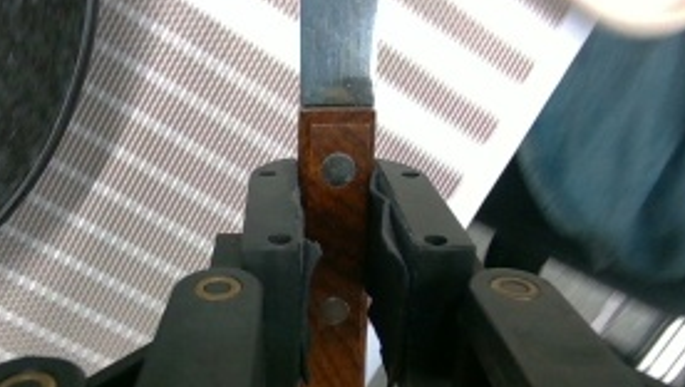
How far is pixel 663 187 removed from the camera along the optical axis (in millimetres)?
311

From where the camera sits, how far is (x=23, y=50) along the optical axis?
139mm

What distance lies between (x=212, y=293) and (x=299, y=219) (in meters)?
0.018

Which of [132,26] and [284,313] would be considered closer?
[284,313]

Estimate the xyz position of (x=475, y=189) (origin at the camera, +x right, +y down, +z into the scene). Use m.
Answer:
(0.045, -0.001, 0.192)

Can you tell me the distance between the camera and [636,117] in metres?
0.298

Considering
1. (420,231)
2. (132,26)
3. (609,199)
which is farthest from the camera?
(609,199)

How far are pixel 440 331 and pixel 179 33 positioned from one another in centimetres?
12.4

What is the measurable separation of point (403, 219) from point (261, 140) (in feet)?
0.310

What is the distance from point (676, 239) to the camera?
320mm

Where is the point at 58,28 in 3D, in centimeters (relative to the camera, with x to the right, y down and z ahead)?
(-7.5, -4.3, 13.8)

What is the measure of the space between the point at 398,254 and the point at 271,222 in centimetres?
2.0

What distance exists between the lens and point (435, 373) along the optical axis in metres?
0.084

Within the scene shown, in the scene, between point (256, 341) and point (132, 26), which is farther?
point (132, 26)

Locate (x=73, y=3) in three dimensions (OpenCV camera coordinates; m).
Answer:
(-0.070, -0.049, 0.138)

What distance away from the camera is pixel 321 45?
0.308 ft

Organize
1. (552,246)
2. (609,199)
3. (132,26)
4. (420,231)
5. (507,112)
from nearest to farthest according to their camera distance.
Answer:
(420,231) → (132,26) → (507,112) → (609,199) → (552,246)

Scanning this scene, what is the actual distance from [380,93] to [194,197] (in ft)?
0.226

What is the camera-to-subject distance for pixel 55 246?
162mm

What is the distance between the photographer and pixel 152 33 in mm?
161

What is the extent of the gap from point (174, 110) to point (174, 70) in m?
0.012

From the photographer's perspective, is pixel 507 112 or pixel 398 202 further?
pixel 507 112

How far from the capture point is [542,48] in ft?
0.621
